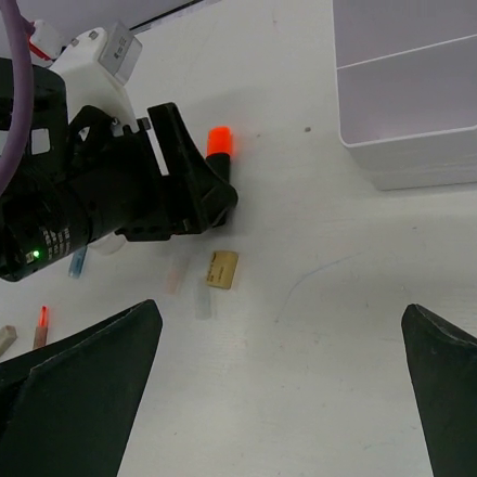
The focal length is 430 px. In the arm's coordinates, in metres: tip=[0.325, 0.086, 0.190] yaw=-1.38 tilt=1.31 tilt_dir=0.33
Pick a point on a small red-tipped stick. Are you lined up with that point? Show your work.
Small red-tipped stick: pixel (42, 323)
Where the gripper would land, going straight down: (406, 376)
Offset right in the picture ~ -0.411 m
Offset up in the picture ~ 0.081 m
Picture right, in the arm's axes = (cos(yaw), sin(yaw)) = (cos(-1.38), sin(-1.38)) = (0.190, -0.982)
Picture up, in the arm's axes = (-sin(yaw), cos(yaw)) = (0.982, 0.190)
Move = offset right * picture right + offset up * picture up = -0.411 * (0.190, -0.982) + 0.081 * (0.982, 0.190) = (0.001, 0.419) m
Goal = tip + move = (0.325, 0.086) + (0.001, 0.419) = (0.326, 0.505) m
Length of the move = sqrt(0.001**2 + 0.419**2) = 0.419 m
Lined up (within 0.02 m)? 0.419 >= 0.02, so no
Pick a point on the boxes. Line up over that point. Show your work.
Boxes: pixel (461, 97)
Where the gripper would land, going straight down: (406, 376)
Offset right in the picture ~ 0.067 m
Offset up in the picture ~ 0.176 m
Picture right, in the arm's axes = (cos(yaw), sin(yaw)) = (cos(-1.38), sin(-1.38)) = (0.190, -0.982)
Picture up, in the arm's axes = (-sin(yaw), cos(yaw)) = (0.982, 0.190)
Move = offset right * picture right + offset up * picture up = 0.067 * (0.190, -0.982) + 0.176 * (0.982, 0.190) = (0.186, -0.032) m
Goal = tip + move = (0.325, 0.086) + (0.186, -0.032) = (0.511, 0.054) m
Length of the move = sqrt(0.186**2 + (-0.032)**2) = 0.189 m
Already lined up (within 0.02 m)? 0.189 >= 0.02, so no
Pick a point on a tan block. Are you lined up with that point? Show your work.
Tan block: pixel (222, 269)
Where the gripper would land, going straight down: (406, 376)
Offset right in the picture ~ -0.152 m
Offset up in the picture ~ 0.101 m
Picture right, in the arm's axes = (cos(yaw), sin(yaw)) = (cos(-1.38), sin(-1.38)) = (0.190, -0.982)
Picture up, in the arm's axes = (-sin(yaw), cos(yaw)) = (0.982, 0.190)
Move = offset right * picture right + offset up * picture up = -0.152 * (0.190, -0.982) + 0.101 * (0.982, 0.190) = (0.070, 0.168) m
Goal = tip + move = (0.325, 0.086) + (0.070, 0.168) = (0.395, 0.254) m
Length of the move = sqrt(0.070**2 + 0.168**2) = 0.182 m
Lined up (within 0.02 m)? 0.182 >= 0.02, so no
